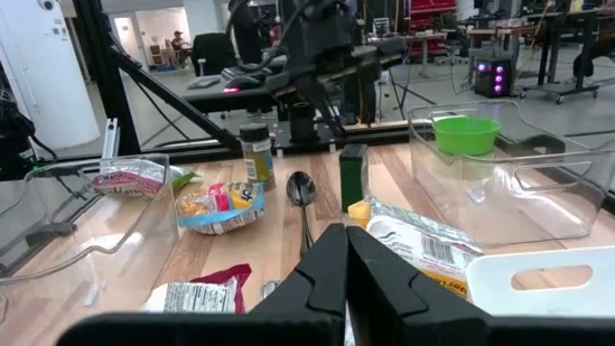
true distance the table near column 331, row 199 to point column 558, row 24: 4.7 m.
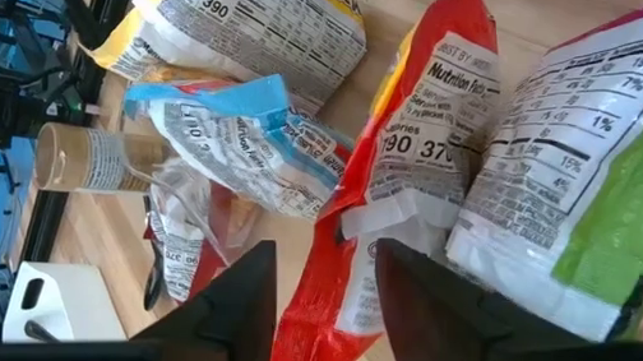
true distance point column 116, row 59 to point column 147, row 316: 0.3 m.
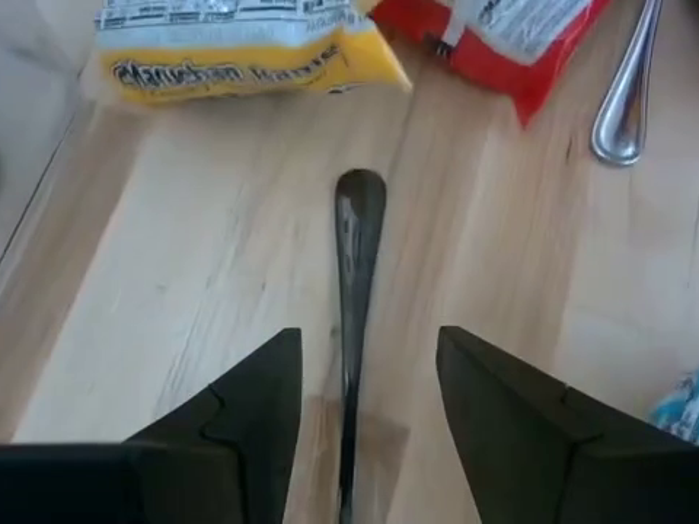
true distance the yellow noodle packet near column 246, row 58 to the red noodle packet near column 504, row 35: 0.1 m.
